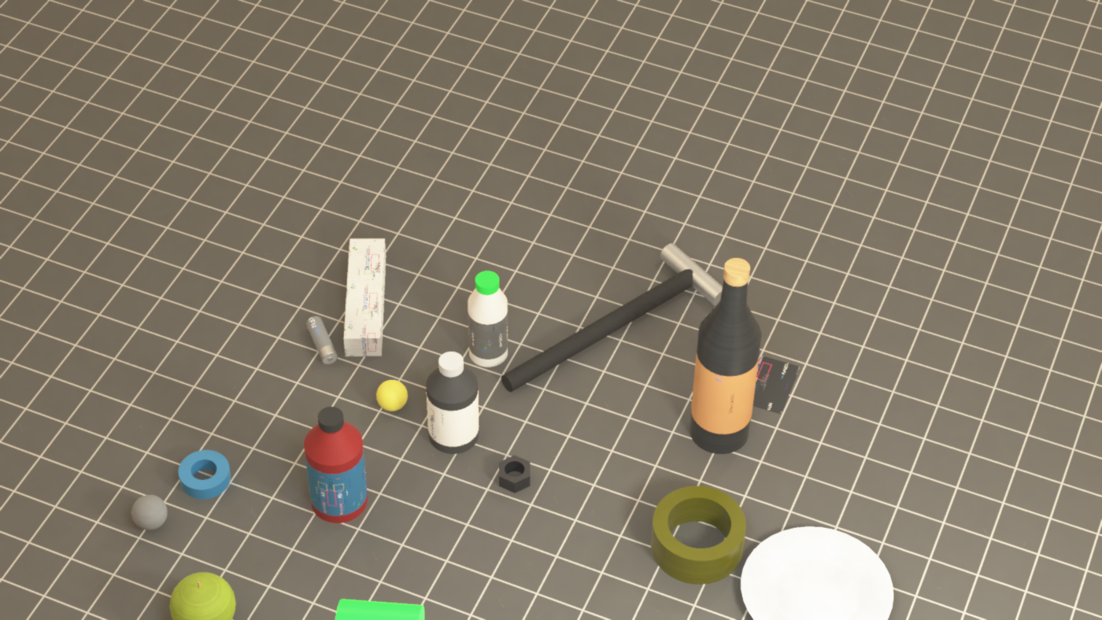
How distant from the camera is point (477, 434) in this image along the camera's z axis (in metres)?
2.66

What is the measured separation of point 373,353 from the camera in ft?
9.05

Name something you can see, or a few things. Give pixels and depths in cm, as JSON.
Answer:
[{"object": "battery", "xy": [322, 340], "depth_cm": 275.2}, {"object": "card", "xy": [774, 384], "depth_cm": 273.6}]

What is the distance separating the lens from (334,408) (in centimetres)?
249.0

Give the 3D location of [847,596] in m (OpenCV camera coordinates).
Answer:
(0.352, 0.340, 2.509)

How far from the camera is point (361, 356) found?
2.76 m

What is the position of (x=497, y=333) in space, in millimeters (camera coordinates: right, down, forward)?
(-68, 30, 2709)

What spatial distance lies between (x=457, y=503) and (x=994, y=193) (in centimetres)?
92.6

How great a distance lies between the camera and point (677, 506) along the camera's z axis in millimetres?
2548

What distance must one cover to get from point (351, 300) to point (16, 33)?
79.6 cm

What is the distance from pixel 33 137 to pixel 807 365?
1.16 m

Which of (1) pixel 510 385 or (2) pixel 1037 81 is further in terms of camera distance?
(2) pixel 1037 81

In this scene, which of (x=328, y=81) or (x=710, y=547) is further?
(x=328, y=81)

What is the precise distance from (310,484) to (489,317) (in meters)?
0.32

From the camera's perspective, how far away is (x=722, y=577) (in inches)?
99.45

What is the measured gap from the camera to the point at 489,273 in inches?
105.27

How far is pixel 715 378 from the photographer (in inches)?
100.63

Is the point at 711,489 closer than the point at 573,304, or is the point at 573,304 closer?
the point at 711,489
